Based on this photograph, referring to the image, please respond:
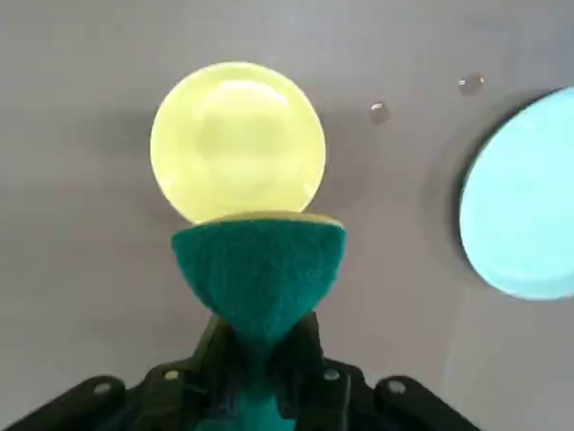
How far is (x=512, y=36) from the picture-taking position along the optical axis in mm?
278

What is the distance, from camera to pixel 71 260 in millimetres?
327

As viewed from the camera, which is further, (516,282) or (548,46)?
(516,282)

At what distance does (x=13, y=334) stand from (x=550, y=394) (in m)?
0.55

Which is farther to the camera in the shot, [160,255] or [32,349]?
[32,349]

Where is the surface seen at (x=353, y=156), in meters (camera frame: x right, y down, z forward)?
(0.054, -0.049, 0.305)

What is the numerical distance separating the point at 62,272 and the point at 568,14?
45.9 centimetres

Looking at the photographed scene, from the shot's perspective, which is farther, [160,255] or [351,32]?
[160,255]

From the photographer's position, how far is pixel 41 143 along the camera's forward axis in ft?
0.96

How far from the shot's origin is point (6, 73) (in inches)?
10.80

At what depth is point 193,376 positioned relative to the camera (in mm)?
106

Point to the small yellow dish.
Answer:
[237, 137]

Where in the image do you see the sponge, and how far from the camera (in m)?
(258, 272), 0.121 m

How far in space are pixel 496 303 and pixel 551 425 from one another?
7.34 inches

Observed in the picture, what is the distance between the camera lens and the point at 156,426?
0.08m

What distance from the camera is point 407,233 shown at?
0.33m

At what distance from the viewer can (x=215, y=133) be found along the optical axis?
0.945 feet

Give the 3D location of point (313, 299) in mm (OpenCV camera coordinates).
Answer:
(9, 28, 126)

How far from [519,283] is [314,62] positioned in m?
0.27
